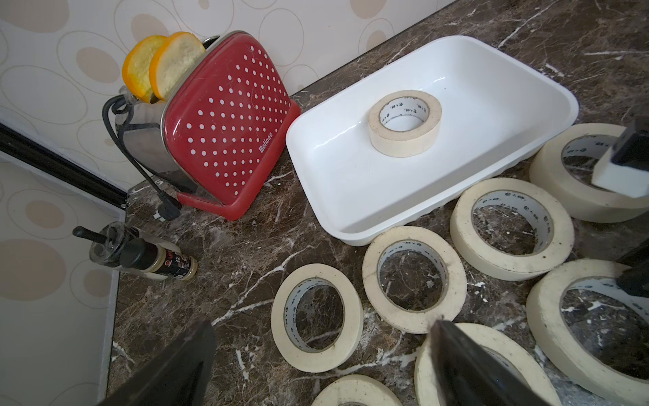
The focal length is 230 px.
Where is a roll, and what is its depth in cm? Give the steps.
Position in the image: (505, 192)
Endpoints: (489, 275), (534, 185)
Apparent span = √((534 − 489)² + (275 − 185)²) = 101 px
Physical span ≈ 11.8 cm
Depth = focal length × physical span / apparent span = 230 × 11.8 / 101 = 26.9 cm
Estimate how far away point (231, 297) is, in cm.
36.1
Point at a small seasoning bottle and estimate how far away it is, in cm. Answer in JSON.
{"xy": [143, 255], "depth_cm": 31.8}
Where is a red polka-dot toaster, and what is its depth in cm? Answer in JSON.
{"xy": [231, 112], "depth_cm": 34.7}
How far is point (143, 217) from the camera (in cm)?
51.2
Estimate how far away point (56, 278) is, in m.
0.41
